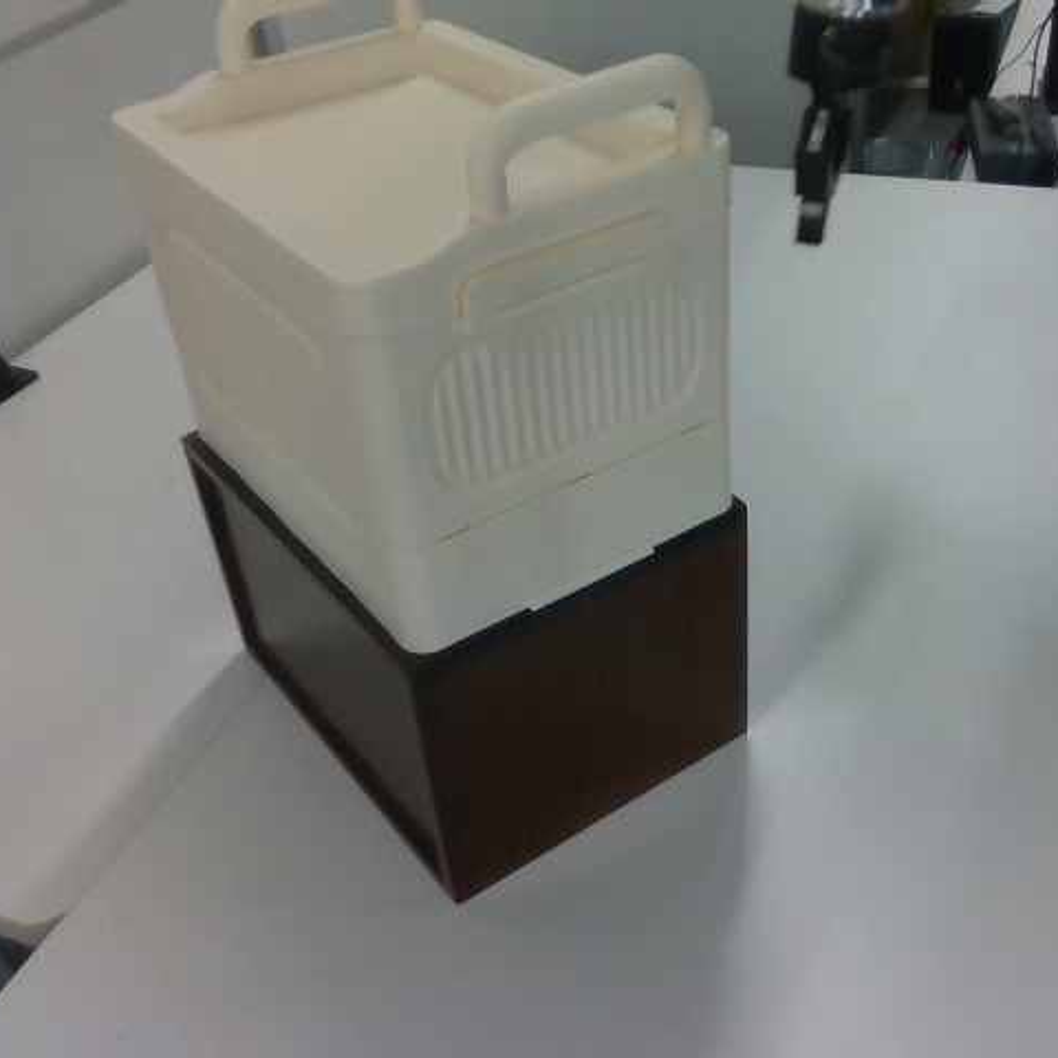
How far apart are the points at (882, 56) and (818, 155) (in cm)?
8.6
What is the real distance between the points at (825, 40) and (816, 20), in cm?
1.6
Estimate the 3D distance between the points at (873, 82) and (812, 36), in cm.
5.8
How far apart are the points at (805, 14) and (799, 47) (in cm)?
2.6
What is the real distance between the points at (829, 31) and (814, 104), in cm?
5.2
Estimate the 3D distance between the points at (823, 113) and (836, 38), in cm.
5.3
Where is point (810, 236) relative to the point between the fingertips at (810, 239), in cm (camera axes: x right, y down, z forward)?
-0.2, 0.1, -1.4
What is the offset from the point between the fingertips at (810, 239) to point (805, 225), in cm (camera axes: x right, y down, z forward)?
-0.6, -0.6, -1.9
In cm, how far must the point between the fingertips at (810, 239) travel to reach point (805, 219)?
2.5
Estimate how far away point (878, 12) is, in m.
0.976
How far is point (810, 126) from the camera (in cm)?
100.8
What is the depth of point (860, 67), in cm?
98.4
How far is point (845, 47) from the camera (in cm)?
97.6
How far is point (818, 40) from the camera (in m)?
0.979
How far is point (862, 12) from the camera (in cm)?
96.9
